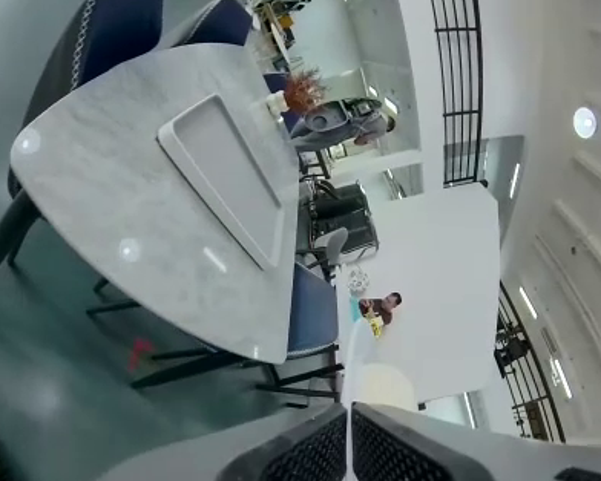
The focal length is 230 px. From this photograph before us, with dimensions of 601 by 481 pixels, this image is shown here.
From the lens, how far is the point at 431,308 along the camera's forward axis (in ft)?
8.798

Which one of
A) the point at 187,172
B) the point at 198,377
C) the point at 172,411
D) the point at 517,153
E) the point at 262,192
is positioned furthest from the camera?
the point at 517,153

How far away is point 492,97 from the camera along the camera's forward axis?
3136 mm

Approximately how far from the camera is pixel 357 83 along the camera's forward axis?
4.904 meters

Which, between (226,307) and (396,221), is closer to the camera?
(226,307)

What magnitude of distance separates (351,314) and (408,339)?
167.8cm

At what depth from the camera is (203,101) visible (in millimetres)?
466

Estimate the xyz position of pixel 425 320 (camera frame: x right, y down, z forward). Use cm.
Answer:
(162.3, 102.3, 260.8)

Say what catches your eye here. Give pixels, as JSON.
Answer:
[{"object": "black railing", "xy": [449, 49]}]

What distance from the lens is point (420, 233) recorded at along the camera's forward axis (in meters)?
3.532

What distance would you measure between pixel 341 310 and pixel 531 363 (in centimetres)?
470.2

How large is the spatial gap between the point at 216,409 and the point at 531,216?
7009 mm

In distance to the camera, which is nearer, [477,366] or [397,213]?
[477,366]

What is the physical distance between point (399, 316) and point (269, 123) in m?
2.773

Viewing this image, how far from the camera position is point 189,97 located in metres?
0.466

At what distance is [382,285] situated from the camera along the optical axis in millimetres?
3193

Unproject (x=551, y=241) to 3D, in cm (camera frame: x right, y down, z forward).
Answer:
(577.5, -30.4, 360.4)

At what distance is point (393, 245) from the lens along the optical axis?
140.99 inches
